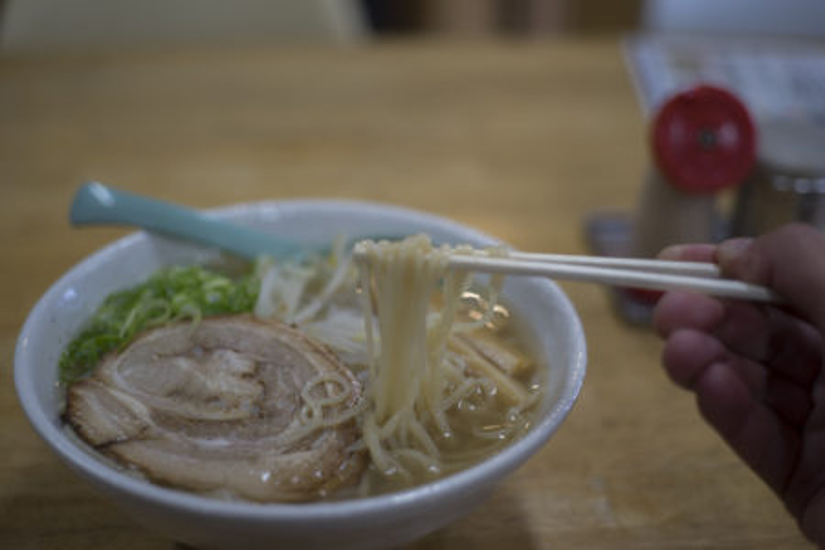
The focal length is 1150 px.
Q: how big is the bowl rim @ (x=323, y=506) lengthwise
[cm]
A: 17.6 centimeters
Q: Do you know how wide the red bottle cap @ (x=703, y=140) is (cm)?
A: 4.8 centimeters
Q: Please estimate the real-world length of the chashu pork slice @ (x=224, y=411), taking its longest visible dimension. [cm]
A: 10.4 centimeters
